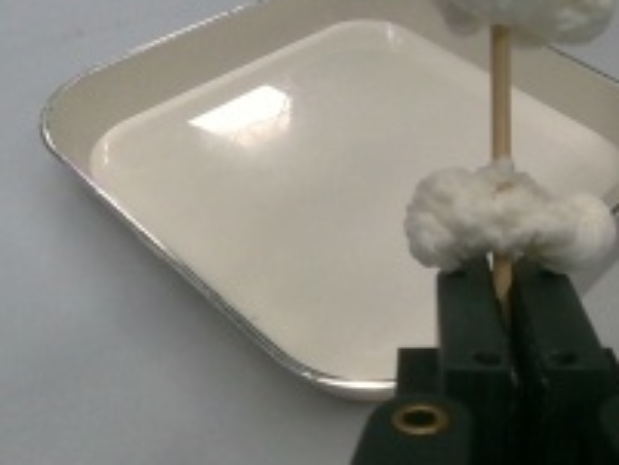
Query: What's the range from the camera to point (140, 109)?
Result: about 23.6 centimeters
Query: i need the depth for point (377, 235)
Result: about 19.4 centimeters
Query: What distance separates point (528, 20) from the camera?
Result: about 10.6 centimeters
